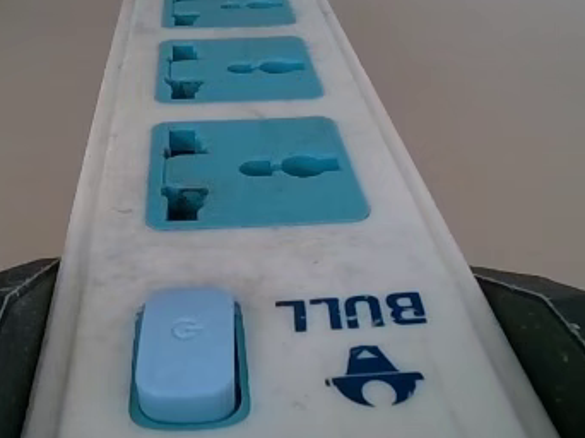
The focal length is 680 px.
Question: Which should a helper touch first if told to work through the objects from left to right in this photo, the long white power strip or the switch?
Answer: The switch

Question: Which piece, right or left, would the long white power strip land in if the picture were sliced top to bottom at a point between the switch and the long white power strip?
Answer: Right

